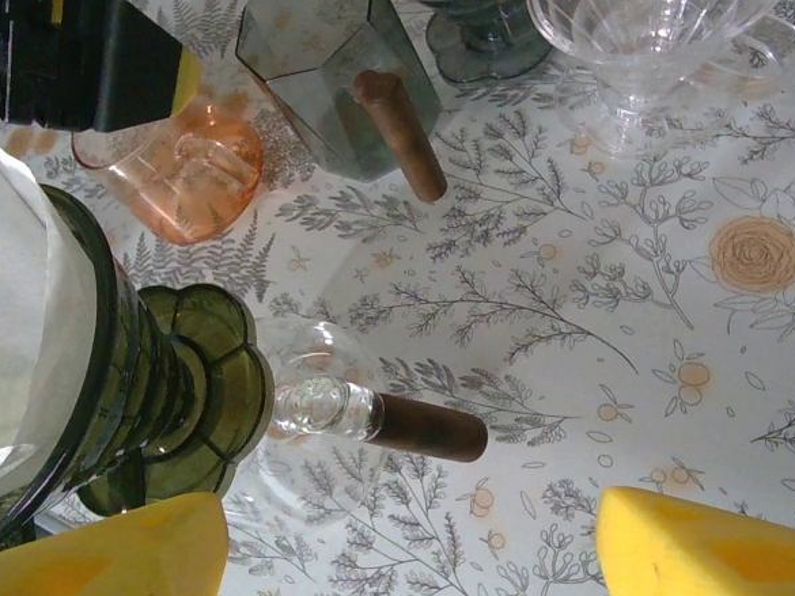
Query: Which way, left or right, should the white coffee filter at pixel x=7, y=314 be dragged across the image to reach the green dripper at pixel x=129, y=382?
Result: right
Query: So if the arm pushes the gripper 0.076 metres forward, do the fingertips end up past the green dripper at pixel x=129, y=382 or not? (Y/N)
Result: Y
